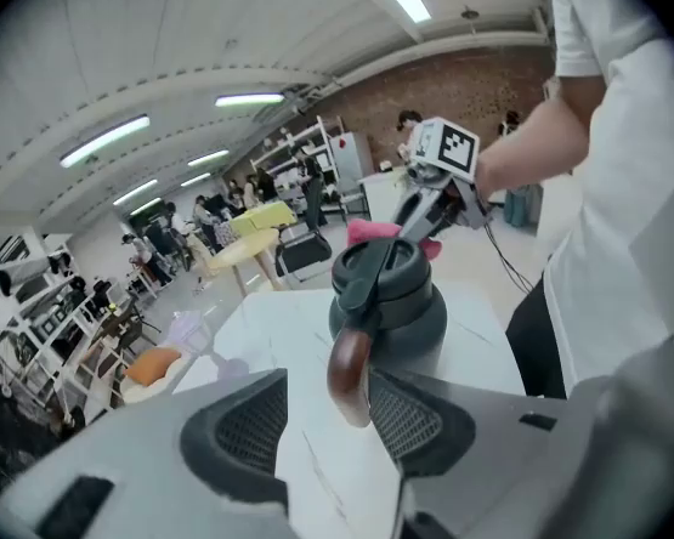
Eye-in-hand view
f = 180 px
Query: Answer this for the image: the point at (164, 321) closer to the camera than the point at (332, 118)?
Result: yes
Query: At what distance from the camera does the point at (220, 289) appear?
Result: ~2.60 metres
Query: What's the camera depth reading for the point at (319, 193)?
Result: ~1.46 metres
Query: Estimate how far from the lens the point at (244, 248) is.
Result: ~1.31 metres
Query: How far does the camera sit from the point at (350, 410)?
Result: ~0.12 metres
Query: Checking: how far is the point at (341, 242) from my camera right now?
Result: ~2.80 metres
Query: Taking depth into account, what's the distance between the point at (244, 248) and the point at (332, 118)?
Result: ~3.87 metres
